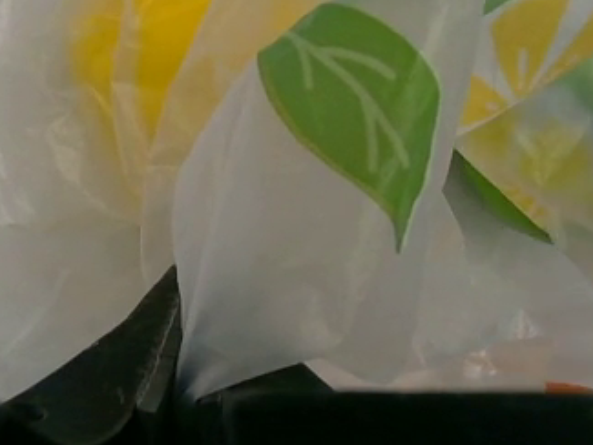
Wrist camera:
I want to know how far point (x=104, y=307) is from the camera. Answer in metres. Tell me briefly.
Estimated at 0.216 m.
dist point (x=104, y=307) to point (x=108, y=194)? Answer in metres. Tell me briefly.
Straight line: 0.035 m.
hey which is further back, point (x=396, y=41) or point (x=6, y=188)
Answer in a sentence.
I think point (x=6, y=188).
Estimate the camera's range to point (x=2, y=323). Answer in metres. Answer in a sentence.
It's 0.211 m away.
Which object lies further away from the lens, point (x=562, y=298) or point (x=108, y=194)? Answer in a sentence.
Point (x=562, y=298) is further away.
From the camera, how far is point (x=141, y=68)? Answer in metres. Answer in a sentence.
Point (x=141, y=68) sits about 0.209 m away.
